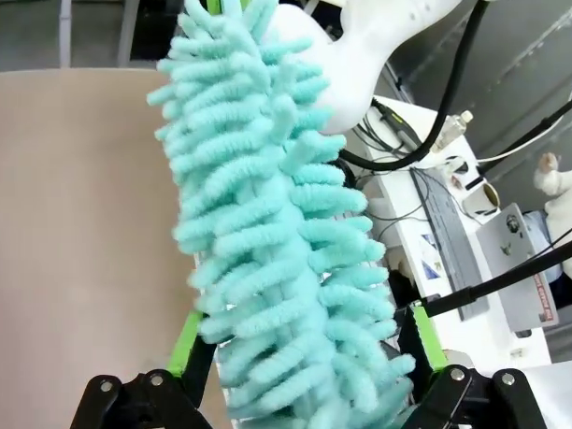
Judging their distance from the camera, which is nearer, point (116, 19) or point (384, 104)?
point (384, 104)

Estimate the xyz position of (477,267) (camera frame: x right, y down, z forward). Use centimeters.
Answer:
(50.2, 13.6, 78.0)

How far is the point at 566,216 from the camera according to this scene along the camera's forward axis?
0.976 m

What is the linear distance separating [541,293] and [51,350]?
100.7 cm

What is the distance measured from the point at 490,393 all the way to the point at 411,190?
0.803 metres

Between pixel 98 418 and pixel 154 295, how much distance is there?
0.460m

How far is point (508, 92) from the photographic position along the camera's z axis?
5.054 ft

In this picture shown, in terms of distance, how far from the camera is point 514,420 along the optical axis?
0.213ft

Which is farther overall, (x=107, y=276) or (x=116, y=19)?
(x=116, y=19)

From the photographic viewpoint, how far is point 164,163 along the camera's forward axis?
25.13 inches

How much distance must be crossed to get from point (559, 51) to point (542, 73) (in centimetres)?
17.3

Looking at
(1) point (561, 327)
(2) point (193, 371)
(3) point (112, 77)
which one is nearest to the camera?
(2) point (193, 371)

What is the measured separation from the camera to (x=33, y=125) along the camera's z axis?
546 millimetres

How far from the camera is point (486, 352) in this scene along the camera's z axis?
0.677m

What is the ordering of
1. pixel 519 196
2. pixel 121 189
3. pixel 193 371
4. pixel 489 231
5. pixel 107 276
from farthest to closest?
pixel 519 196, pixel 489 231, pixel 121 189, pixel 107 276, pixel 193 371

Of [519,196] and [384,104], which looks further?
[519,196]

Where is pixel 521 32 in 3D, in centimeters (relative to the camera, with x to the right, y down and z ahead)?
(130.2, -104.2, 135.4)

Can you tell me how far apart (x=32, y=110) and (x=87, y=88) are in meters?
0.145

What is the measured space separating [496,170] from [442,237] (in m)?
1.386

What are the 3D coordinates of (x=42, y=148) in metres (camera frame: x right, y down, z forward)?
(-0.477, -0.136, 0.534)

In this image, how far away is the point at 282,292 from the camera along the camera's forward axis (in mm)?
117

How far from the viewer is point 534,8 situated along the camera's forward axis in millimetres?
1234

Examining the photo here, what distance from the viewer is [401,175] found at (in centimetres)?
84.6
